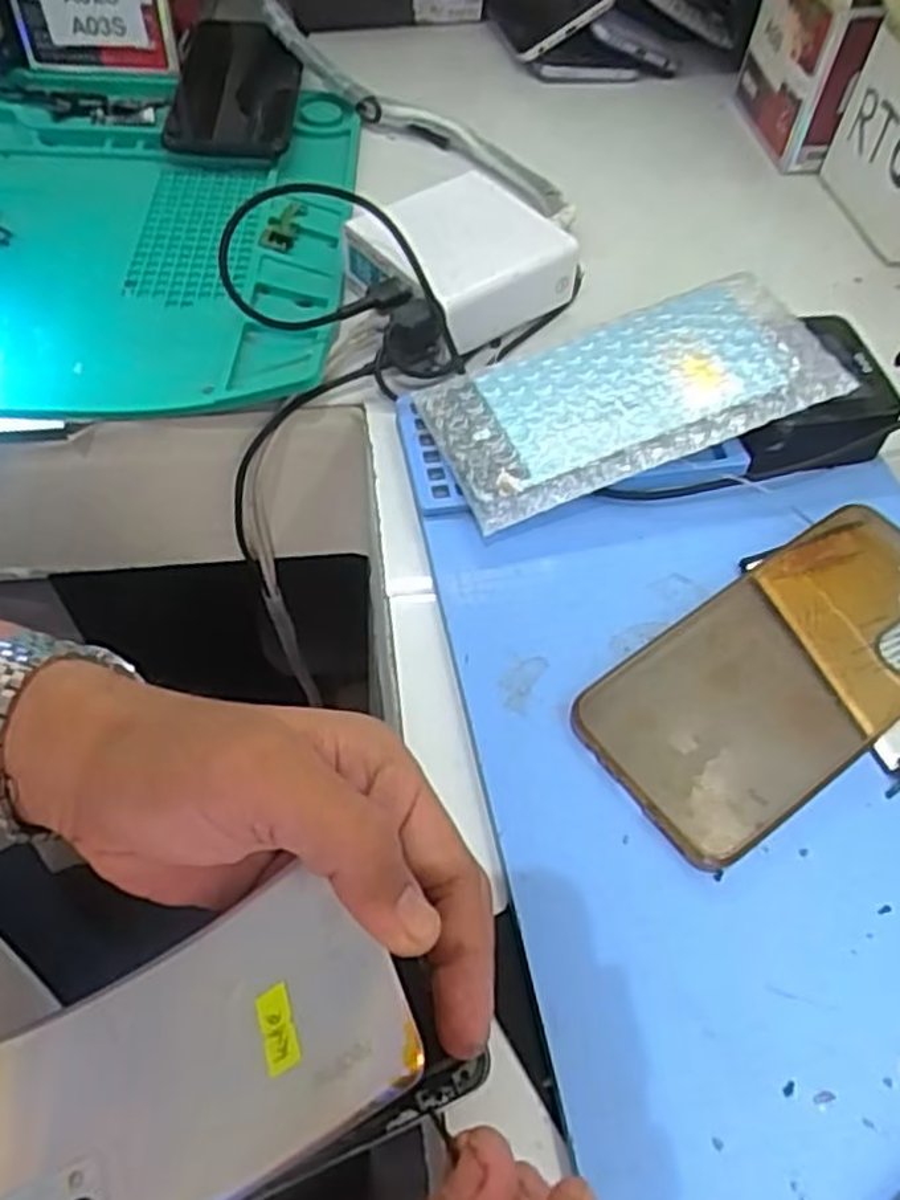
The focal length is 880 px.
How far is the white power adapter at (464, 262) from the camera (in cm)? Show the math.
Edges: (356, 215), (532, 323)
Actual size ≈ 10.6 cm
Apparent size = √((532 - 356)² + (323 - 215)²) = 206 px
Depth = focal length × actual size / apparent size = 880 × 10.6 / 206 = 45.3 cm
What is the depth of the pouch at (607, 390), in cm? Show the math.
Edges: (450, 471), (810, 330)
Actual size ≈ 17.1 cm
Apparent size = √((810 - 450)² + (471 - 330)²) = 387 px
Depth = focal length × actual size / apparent size = 880 × 17.1 / 387 = 38.9 cm
